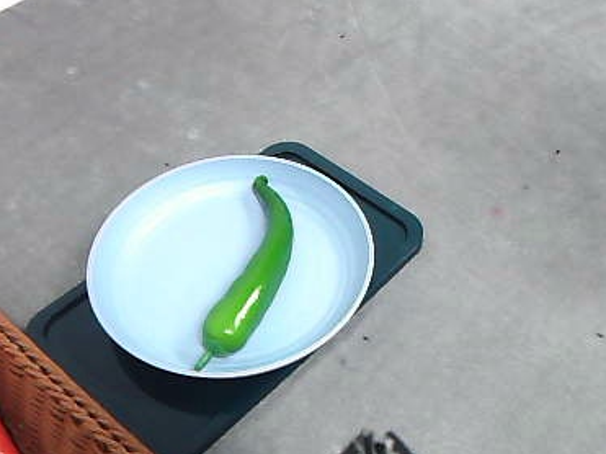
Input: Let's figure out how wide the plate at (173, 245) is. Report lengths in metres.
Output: It's about 0.201 metres across.
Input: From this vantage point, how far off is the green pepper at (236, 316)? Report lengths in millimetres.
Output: The depth is 505 millimetres.
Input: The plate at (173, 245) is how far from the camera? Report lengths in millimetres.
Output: Close to 569 millimetres.
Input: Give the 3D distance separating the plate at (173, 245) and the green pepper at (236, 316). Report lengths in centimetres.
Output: Roughly 10.2 centimetres.
